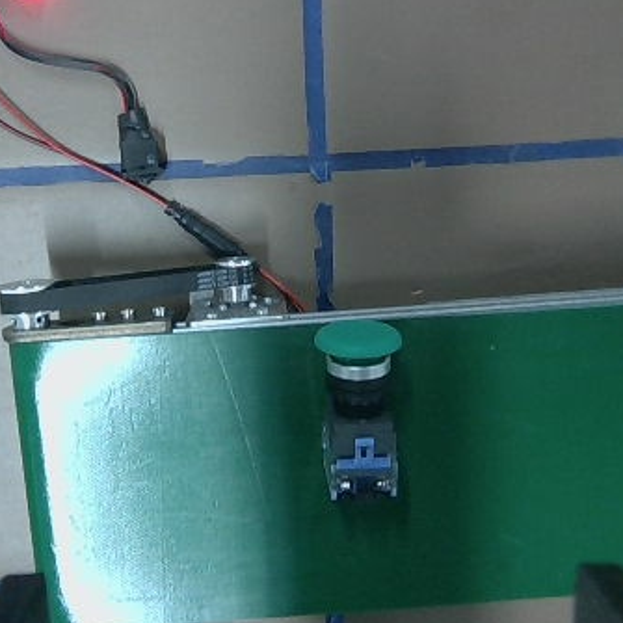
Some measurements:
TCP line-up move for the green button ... right 3.8cm, then up 0.2cm
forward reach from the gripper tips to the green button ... 23.9cm
